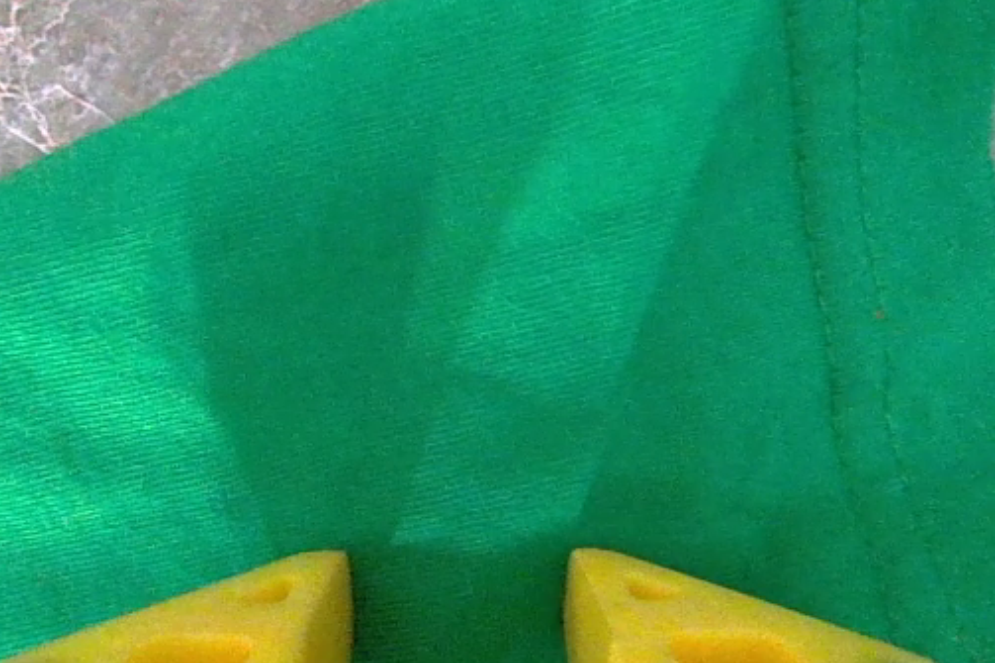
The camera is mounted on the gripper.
- fingertip aim correction toward the green cloth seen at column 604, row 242: right 0.6 in / up 1.6 in
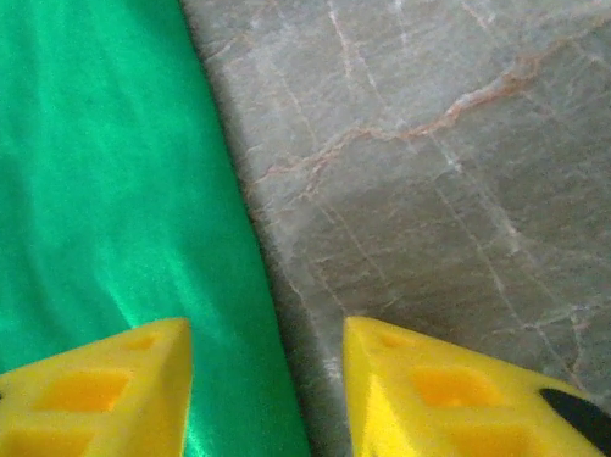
- fingertip aim correction toward the green cloth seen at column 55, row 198: left 2.5 in / up 0.0 in
